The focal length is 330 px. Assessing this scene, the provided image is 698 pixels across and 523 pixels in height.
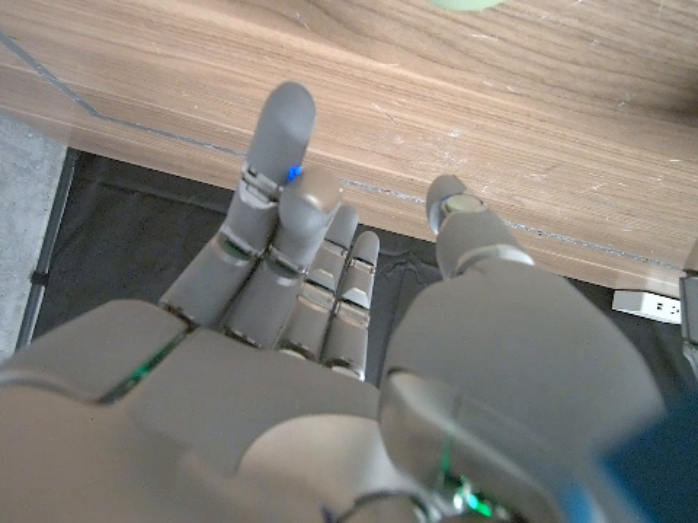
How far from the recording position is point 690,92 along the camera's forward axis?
20.8 centimetres

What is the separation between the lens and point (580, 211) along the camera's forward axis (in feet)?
1.352

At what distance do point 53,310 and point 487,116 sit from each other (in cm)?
87.4

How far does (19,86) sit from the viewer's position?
388mm

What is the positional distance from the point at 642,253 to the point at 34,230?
109.7cm

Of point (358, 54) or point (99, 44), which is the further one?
point (99, 44)

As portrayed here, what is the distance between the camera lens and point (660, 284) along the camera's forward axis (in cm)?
68.6

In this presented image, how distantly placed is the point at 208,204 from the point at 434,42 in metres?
0.605

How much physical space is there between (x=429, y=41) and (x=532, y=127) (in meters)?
0.117

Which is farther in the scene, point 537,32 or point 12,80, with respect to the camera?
point 12,80

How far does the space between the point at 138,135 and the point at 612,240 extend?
0.705 meters

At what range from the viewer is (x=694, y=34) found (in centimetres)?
17.4

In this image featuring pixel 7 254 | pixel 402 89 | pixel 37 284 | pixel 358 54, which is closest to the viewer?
pixel 358 54

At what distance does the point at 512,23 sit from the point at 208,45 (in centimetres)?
20.6

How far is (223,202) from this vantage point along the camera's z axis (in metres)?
0.694

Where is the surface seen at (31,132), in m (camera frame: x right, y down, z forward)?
(-0.613, -0.229, 0.580)

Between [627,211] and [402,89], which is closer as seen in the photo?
[402,89]

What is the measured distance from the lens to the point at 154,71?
0.972 feet

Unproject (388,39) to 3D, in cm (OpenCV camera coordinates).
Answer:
(2.3, -12.7, 20.9)

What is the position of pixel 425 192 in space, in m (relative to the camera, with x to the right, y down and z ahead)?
(0.101, -0.086, 0.457)

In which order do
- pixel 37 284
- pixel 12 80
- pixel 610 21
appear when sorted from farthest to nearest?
pixel 37 284 → pixel 12 80 → pixel 610 21

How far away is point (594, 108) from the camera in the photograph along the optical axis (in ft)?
0.774

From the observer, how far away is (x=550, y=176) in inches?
13.50
